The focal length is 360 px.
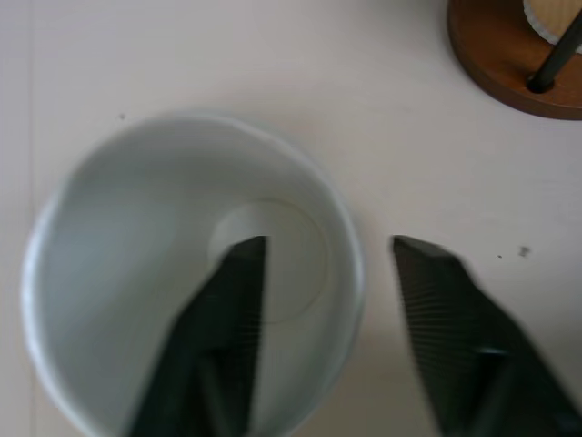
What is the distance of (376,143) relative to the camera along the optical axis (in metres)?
0.165

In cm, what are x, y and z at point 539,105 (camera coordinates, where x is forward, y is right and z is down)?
(14.6, 10.3, -4.8)

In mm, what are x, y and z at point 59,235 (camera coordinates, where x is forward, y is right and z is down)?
(89, -58, 4)

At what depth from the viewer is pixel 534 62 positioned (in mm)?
150

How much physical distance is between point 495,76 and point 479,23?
28 mm

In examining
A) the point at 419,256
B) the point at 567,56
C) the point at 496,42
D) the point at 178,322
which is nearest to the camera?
the point at 178,322

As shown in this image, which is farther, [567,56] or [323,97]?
[323,97]

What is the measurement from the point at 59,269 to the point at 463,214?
14.6 centimetres

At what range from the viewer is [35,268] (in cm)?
8.8

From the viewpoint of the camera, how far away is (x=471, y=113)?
0.521ft

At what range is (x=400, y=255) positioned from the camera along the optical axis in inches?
3.80

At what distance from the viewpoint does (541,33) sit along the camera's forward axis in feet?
0.491

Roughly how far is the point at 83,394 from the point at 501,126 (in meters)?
0.179

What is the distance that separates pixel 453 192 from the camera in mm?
154

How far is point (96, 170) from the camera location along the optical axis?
0.091 metres

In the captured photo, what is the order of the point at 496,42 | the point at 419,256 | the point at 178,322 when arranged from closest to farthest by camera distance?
the point at 178,322, the point at 419,256, the point at 496,42

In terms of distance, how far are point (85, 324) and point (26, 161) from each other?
0.184 metres

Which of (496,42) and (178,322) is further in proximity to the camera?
(496,42)

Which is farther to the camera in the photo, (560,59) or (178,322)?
(560,59)

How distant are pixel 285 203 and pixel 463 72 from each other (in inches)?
4.02

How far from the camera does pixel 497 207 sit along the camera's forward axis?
0.488ft

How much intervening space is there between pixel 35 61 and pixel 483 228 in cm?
29.0

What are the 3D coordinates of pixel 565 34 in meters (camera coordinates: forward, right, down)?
(0.125, 0.096, -0.066)
